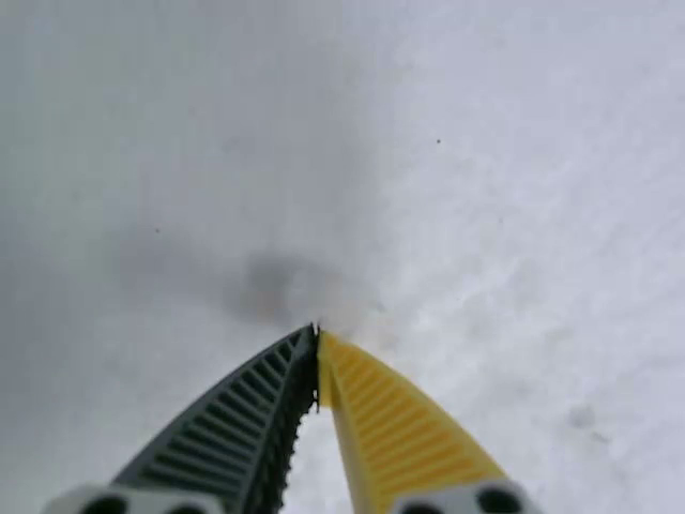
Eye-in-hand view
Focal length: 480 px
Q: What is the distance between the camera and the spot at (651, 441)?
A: 142 millimetres
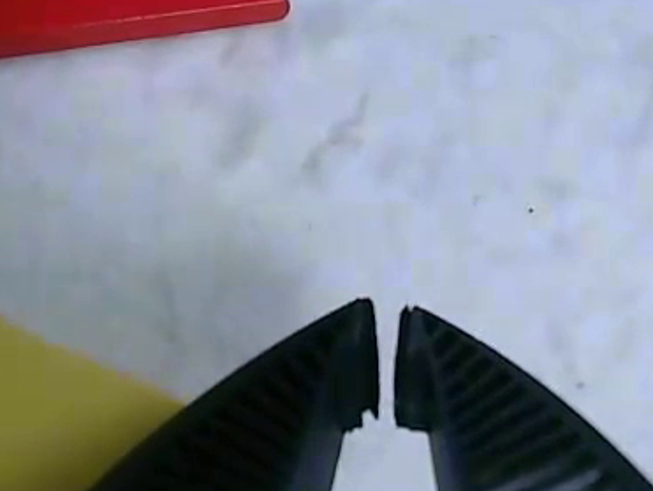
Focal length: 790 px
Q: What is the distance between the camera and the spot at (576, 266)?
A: 176 millimetres
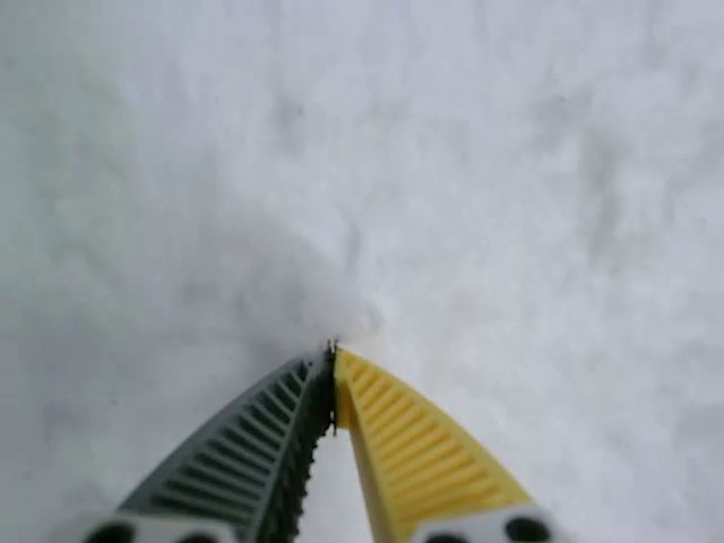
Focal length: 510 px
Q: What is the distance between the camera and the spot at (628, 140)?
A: 115 millimetres
